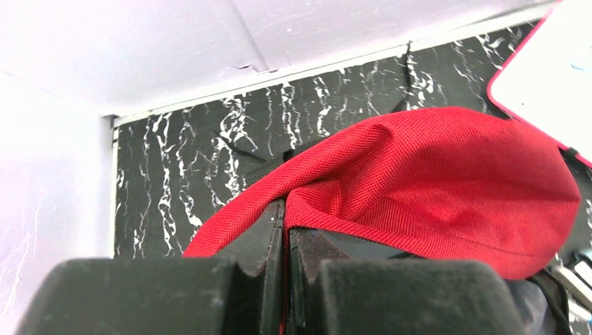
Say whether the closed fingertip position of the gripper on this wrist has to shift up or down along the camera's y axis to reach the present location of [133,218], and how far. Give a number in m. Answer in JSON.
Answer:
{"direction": "down", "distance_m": 0.076}

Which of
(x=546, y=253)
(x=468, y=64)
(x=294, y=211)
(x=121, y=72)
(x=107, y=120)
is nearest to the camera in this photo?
(x=294, y=211)

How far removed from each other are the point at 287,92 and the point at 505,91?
342 mm

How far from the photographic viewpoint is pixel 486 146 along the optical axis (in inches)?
5.73

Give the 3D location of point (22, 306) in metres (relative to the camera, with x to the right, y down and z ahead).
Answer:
(-0.408, 0.208, 0.455)

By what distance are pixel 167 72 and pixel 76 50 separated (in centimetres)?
13.7

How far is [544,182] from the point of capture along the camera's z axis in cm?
18.2

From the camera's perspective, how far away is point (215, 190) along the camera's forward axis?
549 millimetres

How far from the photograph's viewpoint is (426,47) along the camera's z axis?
51.1cm

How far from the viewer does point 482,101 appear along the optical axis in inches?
18.38

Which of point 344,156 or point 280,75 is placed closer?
point 344,156

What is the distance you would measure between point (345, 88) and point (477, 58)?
0.703 ft

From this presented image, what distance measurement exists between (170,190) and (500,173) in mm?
536

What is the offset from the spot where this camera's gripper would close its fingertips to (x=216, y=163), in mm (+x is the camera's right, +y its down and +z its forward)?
(-135, -30, 412)

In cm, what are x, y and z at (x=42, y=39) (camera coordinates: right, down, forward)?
(-36.7, -19.4, 44.2)

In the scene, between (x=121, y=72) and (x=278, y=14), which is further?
(x=121, y=72)

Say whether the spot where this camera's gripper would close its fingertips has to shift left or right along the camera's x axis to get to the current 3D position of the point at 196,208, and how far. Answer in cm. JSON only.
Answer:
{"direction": "left", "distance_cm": 16.9}

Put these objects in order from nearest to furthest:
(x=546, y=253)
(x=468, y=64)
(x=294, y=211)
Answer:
1. (x=294, y=211)
2. (x=546, y=253)
3. (x=468, y=64)

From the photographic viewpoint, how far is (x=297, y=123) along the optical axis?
0.539 metres

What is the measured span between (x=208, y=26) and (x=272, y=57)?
0.412ft

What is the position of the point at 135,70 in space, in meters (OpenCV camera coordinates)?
(-0.276, -0.178, 0.532)

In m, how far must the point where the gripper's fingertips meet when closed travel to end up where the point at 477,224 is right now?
0.113

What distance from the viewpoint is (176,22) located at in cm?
44.5

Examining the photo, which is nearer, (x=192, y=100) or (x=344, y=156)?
(x=344, y=156)

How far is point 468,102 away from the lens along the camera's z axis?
472 millimetres

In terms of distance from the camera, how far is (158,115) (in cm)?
62.5

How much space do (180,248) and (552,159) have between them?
1.729 ft
